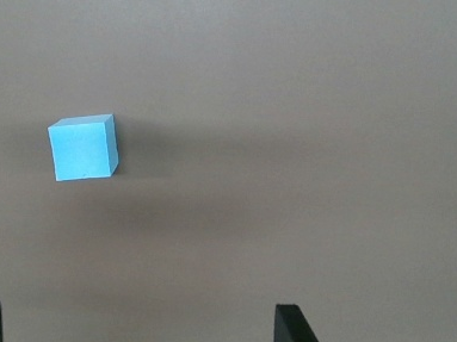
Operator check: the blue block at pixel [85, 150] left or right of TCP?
left
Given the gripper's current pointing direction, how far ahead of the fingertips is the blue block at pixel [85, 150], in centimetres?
32.5 centimetres
